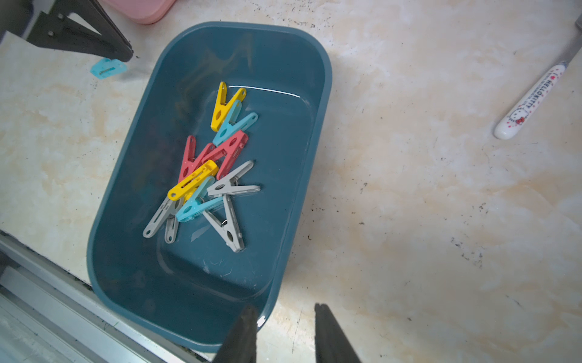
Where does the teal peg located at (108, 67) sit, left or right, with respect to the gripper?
left
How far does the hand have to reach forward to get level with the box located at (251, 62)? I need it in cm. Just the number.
20
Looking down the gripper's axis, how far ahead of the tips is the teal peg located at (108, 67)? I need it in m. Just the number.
0.23
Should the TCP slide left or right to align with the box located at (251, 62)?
left
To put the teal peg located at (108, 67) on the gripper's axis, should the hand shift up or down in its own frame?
up
